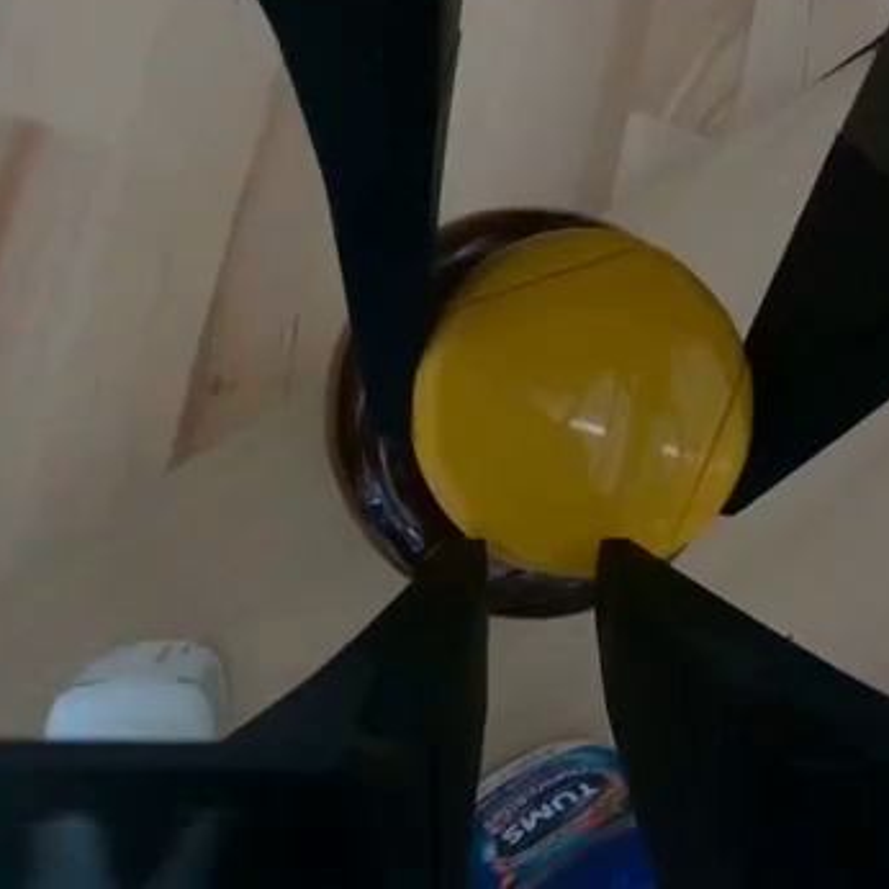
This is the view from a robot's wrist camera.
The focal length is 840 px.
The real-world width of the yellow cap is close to 4.4 centimeters.
